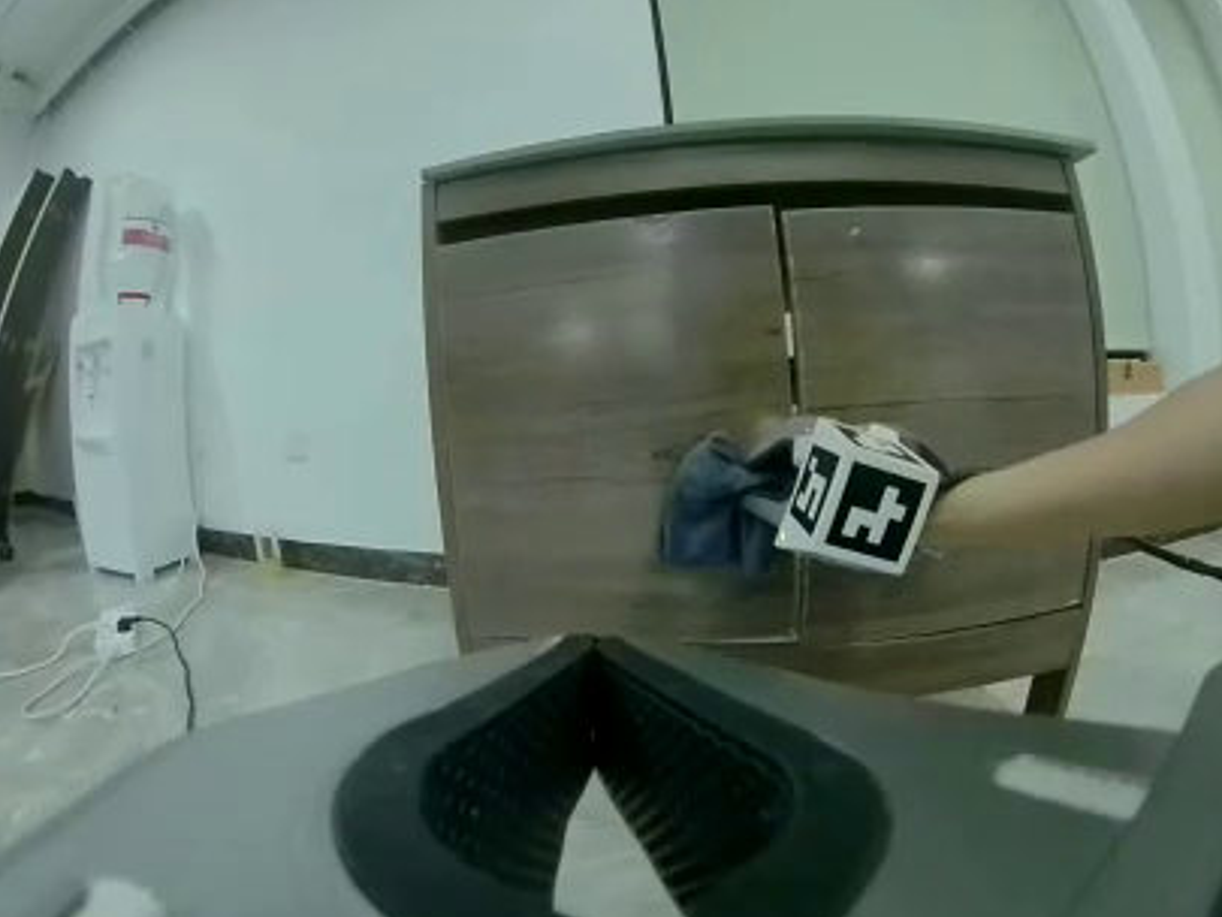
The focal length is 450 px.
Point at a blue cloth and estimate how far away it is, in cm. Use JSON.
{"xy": [707, 523], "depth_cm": 40.5}
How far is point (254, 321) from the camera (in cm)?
121.4
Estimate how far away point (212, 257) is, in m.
1.251
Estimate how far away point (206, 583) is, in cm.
106.1
